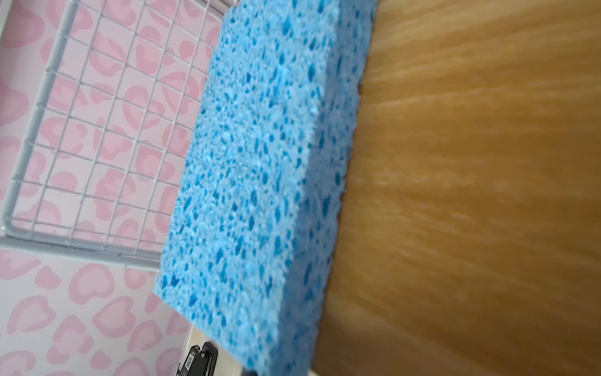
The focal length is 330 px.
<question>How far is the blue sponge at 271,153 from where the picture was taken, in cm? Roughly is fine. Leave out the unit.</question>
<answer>9</answer>
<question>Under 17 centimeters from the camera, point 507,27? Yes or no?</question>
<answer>Yes.</answer>
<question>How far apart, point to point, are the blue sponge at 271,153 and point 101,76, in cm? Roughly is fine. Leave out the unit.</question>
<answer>55</answer>
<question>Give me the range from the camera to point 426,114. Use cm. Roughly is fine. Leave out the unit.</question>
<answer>8</answer>
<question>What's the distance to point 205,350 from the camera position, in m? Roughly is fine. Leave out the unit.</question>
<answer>0.51</answer>
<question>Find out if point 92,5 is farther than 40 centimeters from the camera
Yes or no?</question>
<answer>Yes.</answer>
